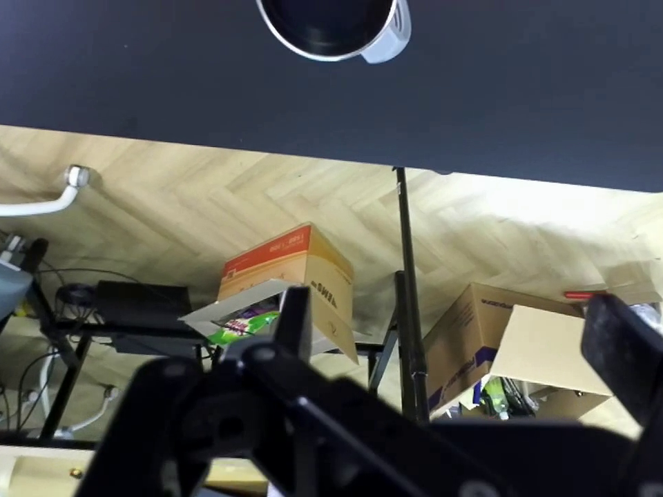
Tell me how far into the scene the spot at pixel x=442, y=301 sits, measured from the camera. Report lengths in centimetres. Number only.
215.1
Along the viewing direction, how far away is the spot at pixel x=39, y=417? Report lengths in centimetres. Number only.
254.2
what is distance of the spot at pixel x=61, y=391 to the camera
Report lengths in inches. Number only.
86.8
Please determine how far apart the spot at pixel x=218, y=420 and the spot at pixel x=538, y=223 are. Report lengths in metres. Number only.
1.840
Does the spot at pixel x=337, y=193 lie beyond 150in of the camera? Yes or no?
No
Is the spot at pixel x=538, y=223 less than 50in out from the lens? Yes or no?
No
